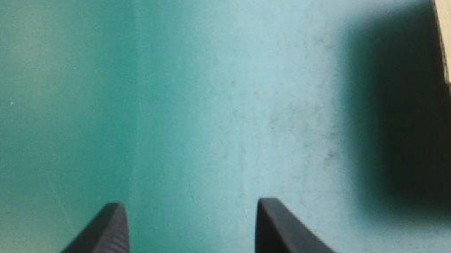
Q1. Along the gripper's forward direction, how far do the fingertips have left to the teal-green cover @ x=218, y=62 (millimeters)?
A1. ~199 mm

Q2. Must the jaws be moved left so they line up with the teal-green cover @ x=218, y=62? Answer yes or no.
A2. No

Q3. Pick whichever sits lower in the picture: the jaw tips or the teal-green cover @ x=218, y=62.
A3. The jaw tips

